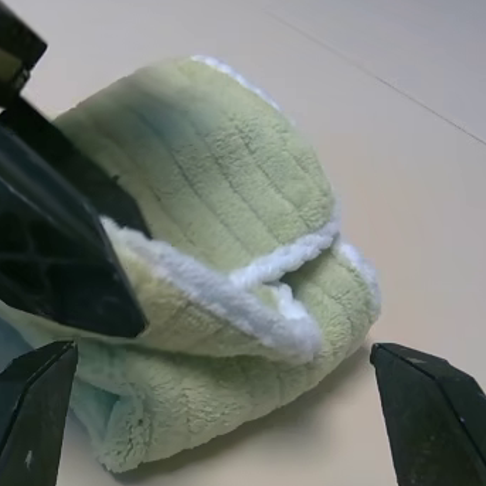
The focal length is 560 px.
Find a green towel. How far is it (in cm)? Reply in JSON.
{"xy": [277, 299], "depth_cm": 17.4}
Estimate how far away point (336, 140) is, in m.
0.378
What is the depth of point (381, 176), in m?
0.353
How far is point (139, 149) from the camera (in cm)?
18.4
